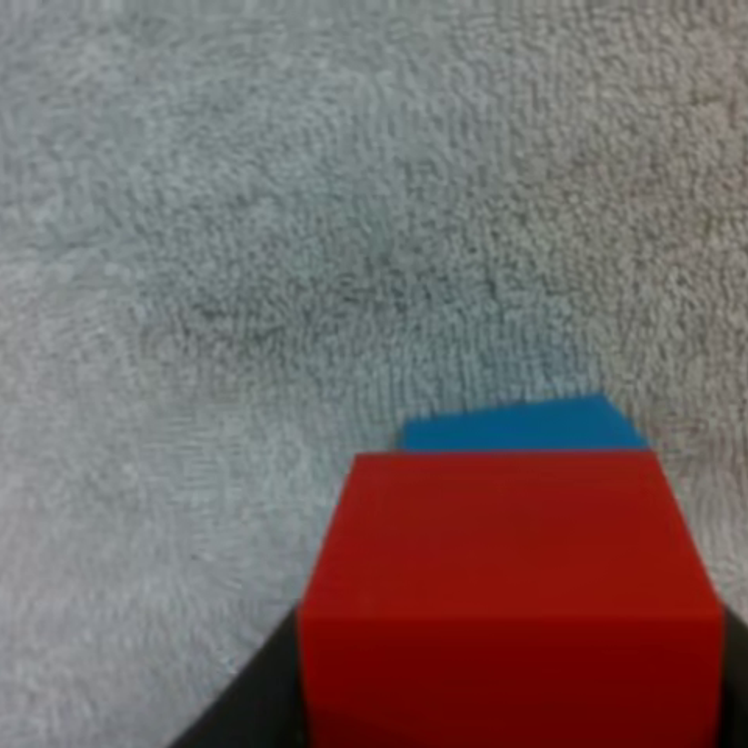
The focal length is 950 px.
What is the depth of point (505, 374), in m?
0.178
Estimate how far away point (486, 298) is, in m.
0.174
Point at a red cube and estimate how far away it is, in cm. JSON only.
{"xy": [511, 592], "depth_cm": 8.9}
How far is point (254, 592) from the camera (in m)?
0.186
